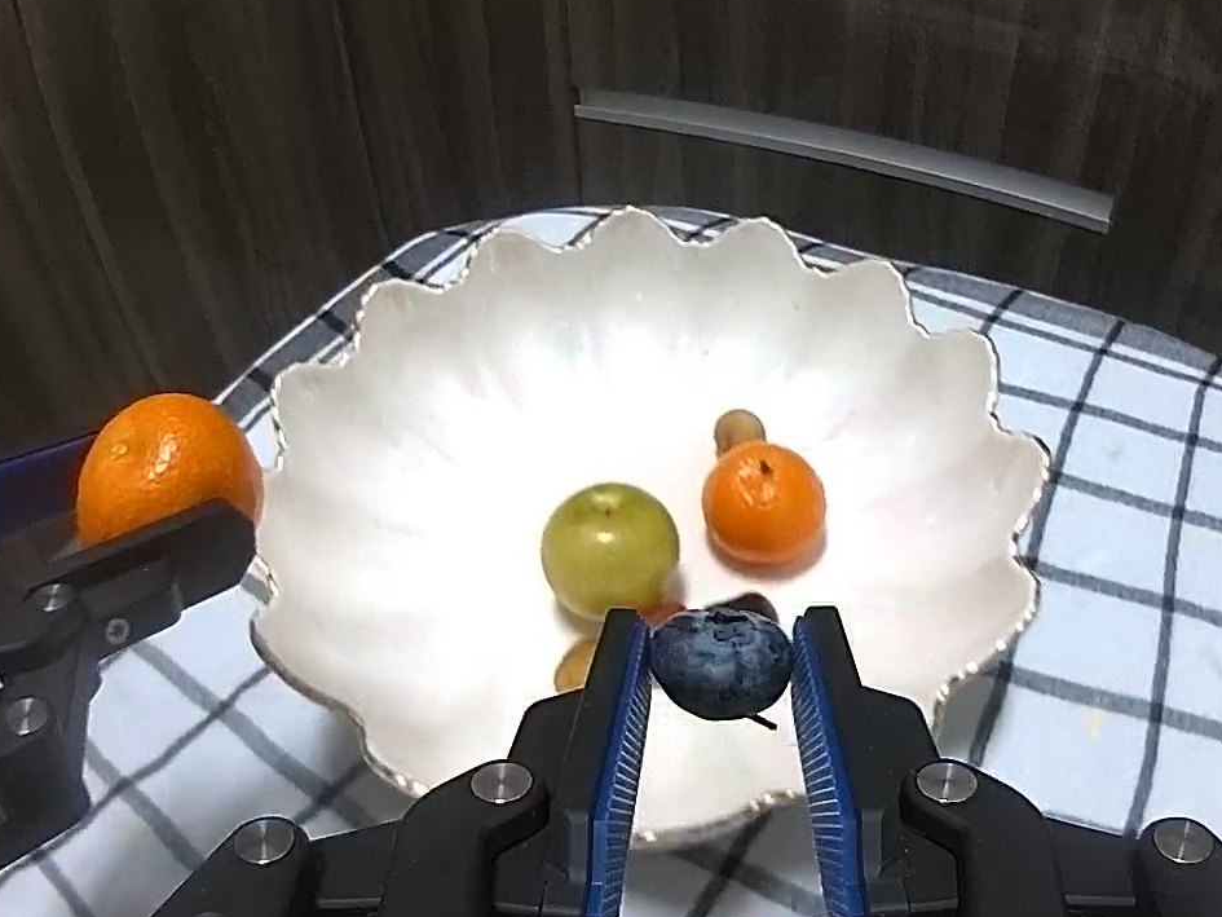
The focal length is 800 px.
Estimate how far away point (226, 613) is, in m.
0.27
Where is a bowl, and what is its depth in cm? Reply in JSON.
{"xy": [517, 386], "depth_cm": 35.4}
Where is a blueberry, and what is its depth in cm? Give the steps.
Location: (719, 666)
Edges: (720, 608), (720, 719)
Size in pixels = 719 - 608 = 111 px
Actual size: about 1.6 cm
Distance from the camera = focal length * actual size / size in pixels = 800 * 1.6 / 111 = 11.5 cm
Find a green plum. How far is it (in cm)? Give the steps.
Location: (612, 543)
Edges: (542, 566), (676, 532)
Size in pixels = sqrt((676 - 542)^2 + (566 - 532)^2) = 138 px
Actual size: about 4.6 cm
Distance from the camera = focal length * actual size / size in pixels = 800 * 4.6 / 138 = 26.7 cm
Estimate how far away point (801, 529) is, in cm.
28.1
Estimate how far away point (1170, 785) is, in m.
0.22
